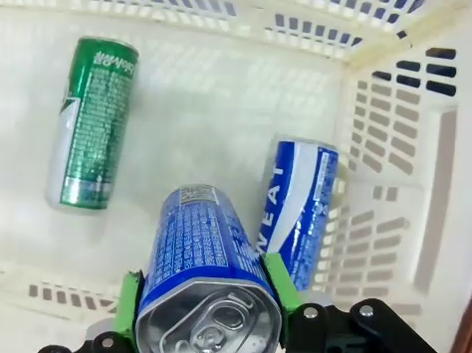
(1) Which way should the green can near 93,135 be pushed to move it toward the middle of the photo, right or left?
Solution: right
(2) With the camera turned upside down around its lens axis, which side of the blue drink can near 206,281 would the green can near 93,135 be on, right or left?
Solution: right
